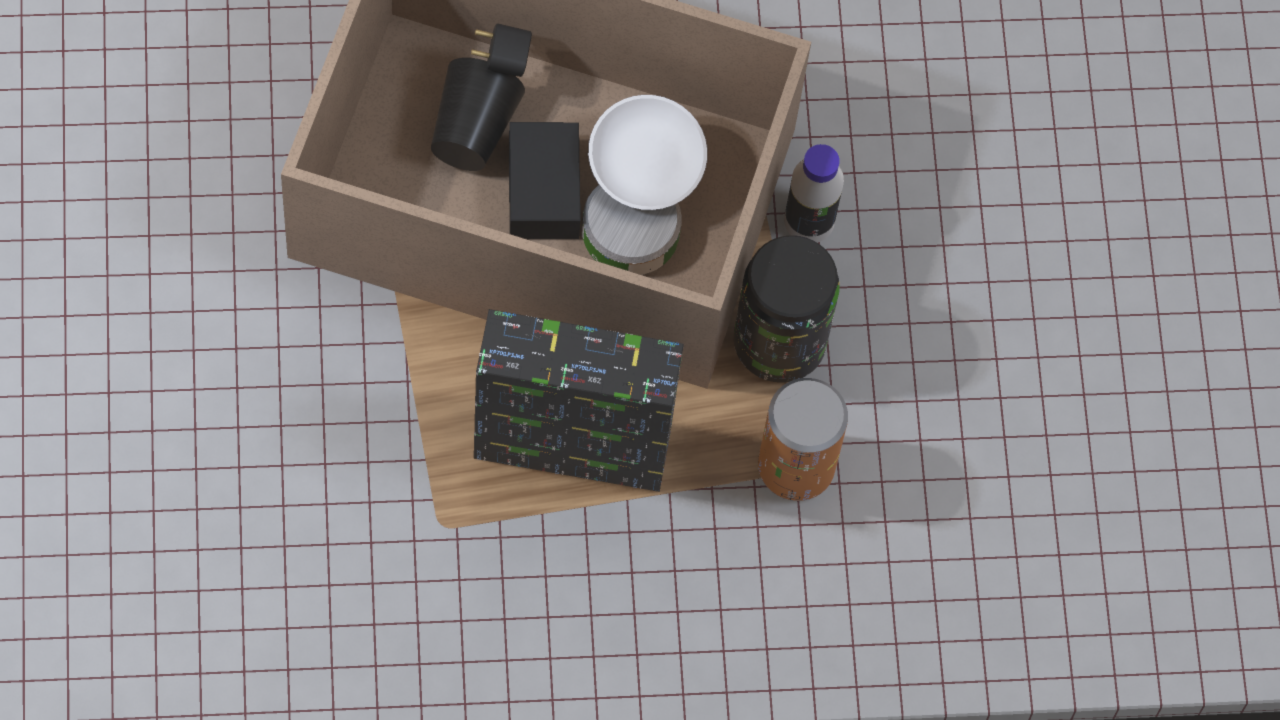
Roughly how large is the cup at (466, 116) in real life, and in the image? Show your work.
Actual size ~ 8.8 cm
Opposite edges: (444, 161), (491, 70)
Apparent size = sqrt((491 - 444)**2 + (161 - 70)**2) = 102 px
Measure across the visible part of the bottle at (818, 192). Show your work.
Actual size ~ 4.3 cm
Opposite edges: (790, 187), (840, 197)
Apparent size = sqrt((840 - 790)**2 + (197 - 187)**2) = 51 px
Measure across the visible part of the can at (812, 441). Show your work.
Actual size ~ 6.4 cm
Opposite edges: (764, 429), (840, 448)
Apparent size = sqrt((840 - 764)**2 + (448 - 429)**2) = 78 px
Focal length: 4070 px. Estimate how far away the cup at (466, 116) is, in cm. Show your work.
Depth = focal length * actual size / apparent size = 4070 * 8.8 / 102 = 351.1 cm
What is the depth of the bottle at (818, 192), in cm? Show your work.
Depth = focal length * actual size / apparent size = 4070 * 4.3 / 51 = 343.2 cm
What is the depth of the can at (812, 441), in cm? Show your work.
Depth = focal length * actual size / apparent size = 4070 * 6.4 / 78 = 333.9 cm
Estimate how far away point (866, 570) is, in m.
3.427
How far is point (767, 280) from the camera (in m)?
3.368
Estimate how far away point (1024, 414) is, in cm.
348.8
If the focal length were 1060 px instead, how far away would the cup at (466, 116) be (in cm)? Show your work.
Depth = focal length * actual size / apparent size = 1060 * 8.8 / 102 = 91.5 cm
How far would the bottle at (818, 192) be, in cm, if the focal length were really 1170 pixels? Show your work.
Depth = focal length * actual size / apparent size = 1170 * 4.3 / 51 = 98.6 cm
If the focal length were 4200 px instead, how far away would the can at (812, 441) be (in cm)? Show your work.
Depth = focal length * actual size / apparent size = 4200 * 6.4 / 78 = 344.6 cm
